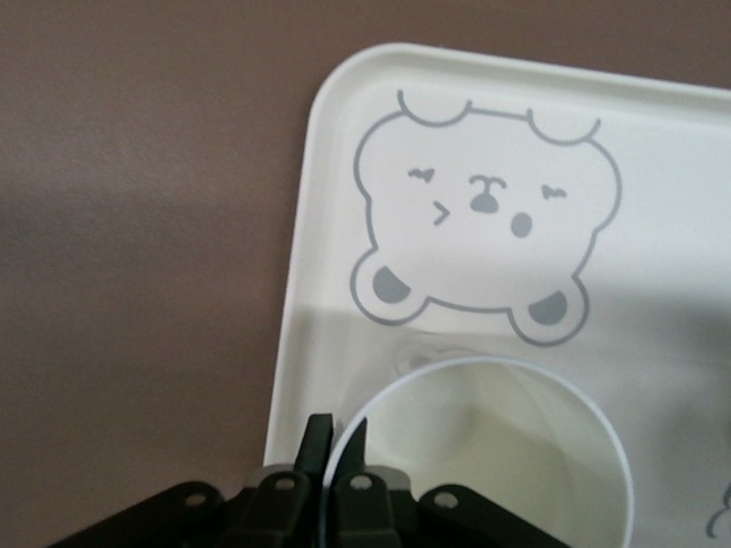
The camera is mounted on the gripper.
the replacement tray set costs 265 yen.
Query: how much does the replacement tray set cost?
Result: the replacement tray set costs 265 yen.
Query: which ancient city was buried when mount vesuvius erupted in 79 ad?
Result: pompeii was buried by that eruption, along with nearby herculaneum.
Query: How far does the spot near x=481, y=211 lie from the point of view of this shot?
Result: The spot near x=481, y=211 sits about 7.8 inches away.
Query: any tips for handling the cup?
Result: grip the rim gently and keep it upright so it doesn't bend or tip over.
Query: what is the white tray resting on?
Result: a brown surface
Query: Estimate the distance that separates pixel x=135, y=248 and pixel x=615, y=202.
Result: Around 7.5 inches, point to point.
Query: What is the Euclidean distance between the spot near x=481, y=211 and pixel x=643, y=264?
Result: It's about 2.6 inches.
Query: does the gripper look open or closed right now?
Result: it looks nearly closed, with its fingers pinching the rim of the cup.
